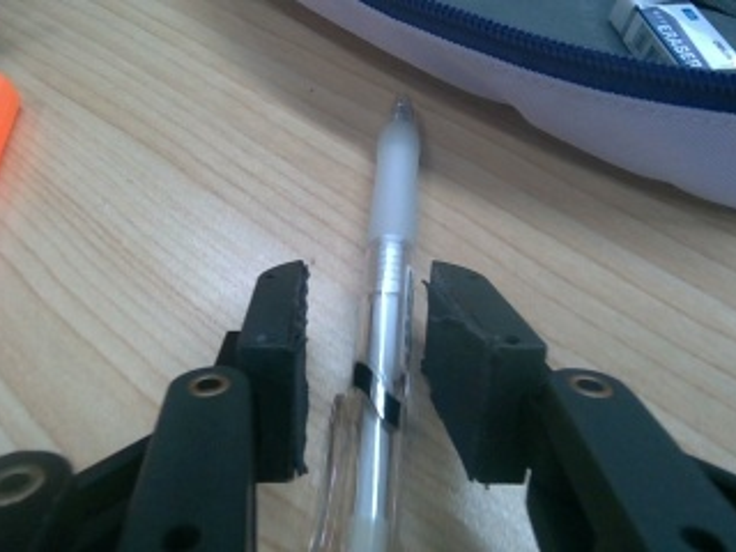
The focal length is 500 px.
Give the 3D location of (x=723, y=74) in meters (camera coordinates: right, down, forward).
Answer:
(0.067, -0.038, 0.100)

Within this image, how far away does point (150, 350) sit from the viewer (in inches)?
4.27

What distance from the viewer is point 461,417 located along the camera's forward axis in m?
0.08

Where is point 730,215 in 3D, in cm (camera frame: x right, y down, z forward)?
(9.5, -1.6, 14.0)

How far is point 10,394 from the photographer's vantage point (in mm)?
101

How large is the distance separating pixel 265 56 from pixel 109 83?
5.1cm

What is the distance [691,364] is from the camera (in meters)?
0.12

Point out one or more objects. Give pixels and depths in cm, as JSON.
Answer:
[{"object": "pen", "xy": [389, 286], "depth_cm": 11.1}, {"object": "open pencil case", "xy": [576, 104], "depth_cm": 11.9}]

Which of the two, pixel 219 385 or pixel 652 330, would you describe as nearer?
pixel 219 385

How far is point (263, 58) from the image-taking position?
16.4 centimetres

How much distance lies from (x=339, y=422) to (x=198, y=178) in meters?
0.08

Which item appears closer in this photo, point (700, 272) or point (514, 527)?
point (514, 527)

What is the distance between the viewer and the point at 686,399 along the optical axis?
0.11 meters

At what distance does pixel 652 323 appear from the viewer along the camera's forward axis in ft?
0.40

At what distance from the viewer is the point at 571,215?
136mm

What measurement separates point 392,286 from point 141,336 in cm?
5.8
